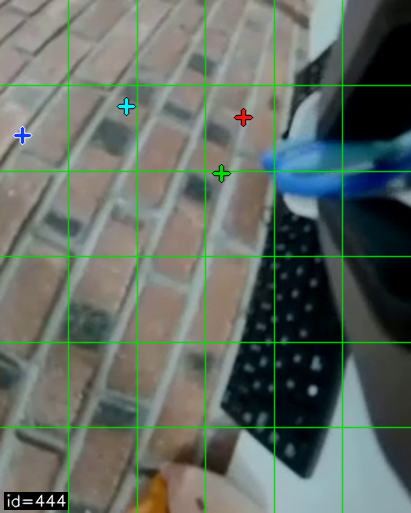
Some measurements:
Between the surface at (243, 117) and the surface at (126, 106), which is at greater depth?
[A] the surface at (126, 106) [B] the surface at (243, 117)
[B] the surface at (243, 117)
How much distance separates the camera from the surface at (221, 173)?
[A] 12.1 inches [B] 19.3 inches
[A] 12.1 inches
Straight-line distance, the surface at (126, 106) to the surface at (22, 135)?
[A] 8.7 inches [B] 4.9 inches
[B] 4.9 inches
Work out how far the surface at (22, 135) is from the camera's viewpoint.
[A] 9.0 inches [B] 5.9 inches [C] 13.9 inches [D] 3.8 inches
[A] 9.0 inches
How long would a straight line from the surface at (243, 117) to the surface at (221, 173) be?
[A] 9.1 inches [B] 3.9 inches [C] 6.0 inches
[B] 3.9 inches
